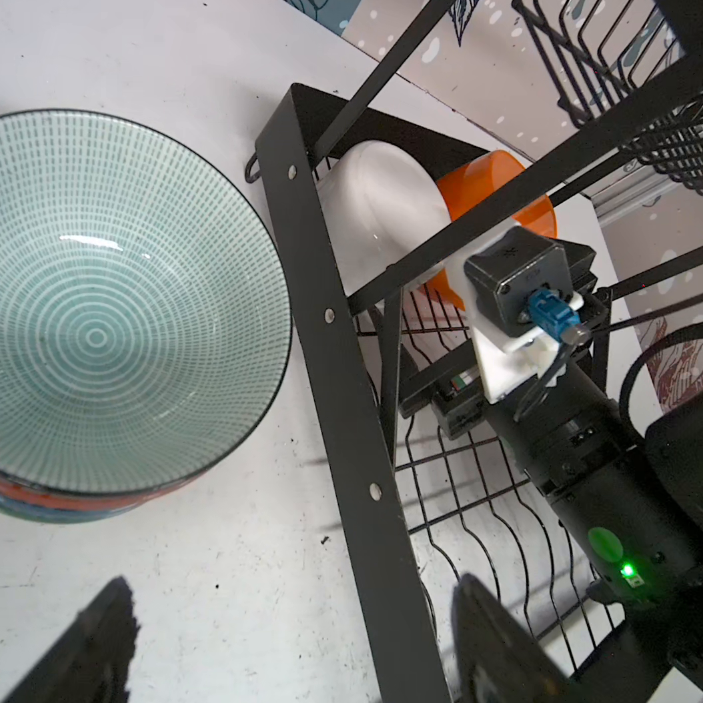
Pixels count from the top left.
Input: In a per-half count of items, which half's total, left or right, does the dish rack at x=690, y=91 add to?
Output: right
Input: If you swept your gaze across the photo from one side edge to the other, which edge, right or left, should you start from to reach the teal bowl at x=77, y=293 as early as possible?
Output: left
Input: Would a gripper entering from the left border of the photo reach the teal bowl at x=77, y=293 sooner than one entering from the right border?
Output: yes
